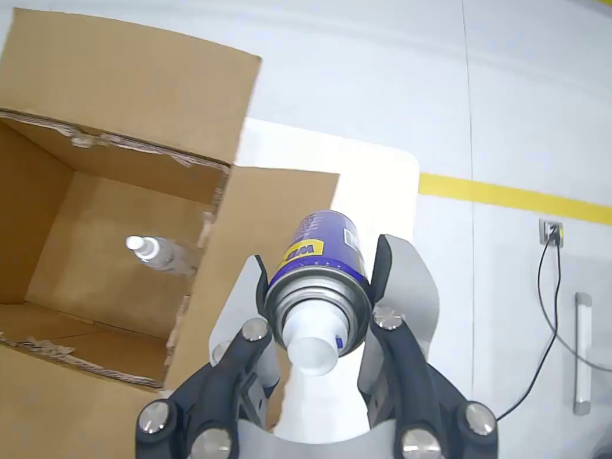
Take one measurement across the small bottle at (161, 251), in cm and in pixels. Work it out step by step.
Actual span ≈ 4.1 cm
Endpoints: (157, 269), (165, 238)
Apparent span = sqrt((165 - 157)^2 + (269 - 238)^2) = 32 px
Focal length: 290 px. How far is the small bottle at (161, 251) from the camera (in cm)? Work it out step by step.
Distance = focal length * actual span / apparent span = 290 * 4.1 / 32 = 37.2 cm
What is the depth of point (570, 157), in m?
1.303
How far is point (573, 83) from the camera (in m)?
1.432
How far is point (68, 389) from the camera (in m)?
0.248
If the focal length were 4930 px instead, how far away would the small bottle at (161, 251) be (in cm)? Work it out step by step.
Distance = focal length * actual span / apparent span = 4930 * 4.1 / 32 = 631.7 cm
